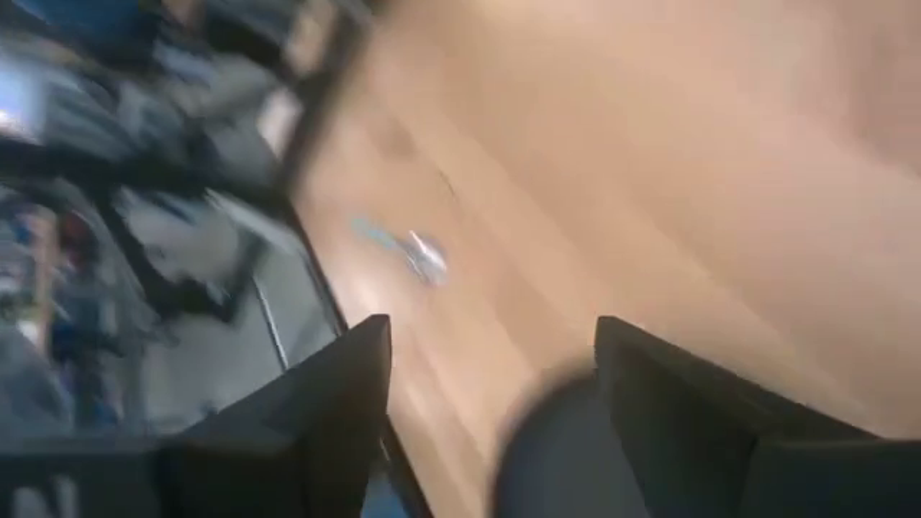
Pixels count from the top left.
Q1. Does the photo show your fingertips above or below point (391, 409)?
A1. The fingertips appear above point (391, 409) in the photo.

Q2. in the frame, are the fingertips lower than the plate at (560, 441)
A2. No.

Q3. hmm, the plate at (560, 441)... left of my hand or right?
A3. Right for the plate at (560, 441).

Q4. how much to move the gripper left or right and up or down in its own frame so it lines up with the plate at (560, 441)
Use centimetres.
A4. It's 6.0 cm to the right and 18.0 cm down.

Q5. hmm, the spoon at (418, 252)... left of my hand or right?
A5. Left for the spoon at (418, 252).

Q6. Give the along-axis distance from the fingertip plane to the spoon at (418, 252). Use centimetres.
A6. Roughly 34.1 cm ahead of the tips.

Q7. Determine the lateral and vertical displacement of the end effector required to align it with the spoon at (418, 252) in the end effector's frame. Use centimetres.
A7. The sideways and vertical offset from the gripper's axis to the spoon at (418, 252) is 5.3 cm to the left and 10.2 cm down.

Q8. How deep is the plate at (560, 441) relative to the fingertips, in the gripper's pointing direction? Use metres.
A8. I'd say 0.166 m.

